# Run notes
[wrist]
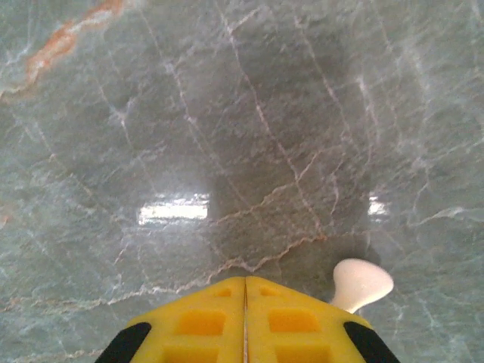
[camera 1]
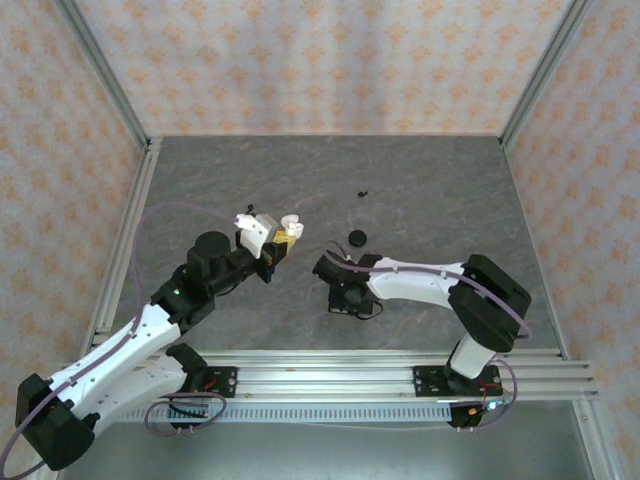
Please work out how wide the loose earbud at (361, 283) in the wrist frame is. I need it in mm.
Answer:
17 mm
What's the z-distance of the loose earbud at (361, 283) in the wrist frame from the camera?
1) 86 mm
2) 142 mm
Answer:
1
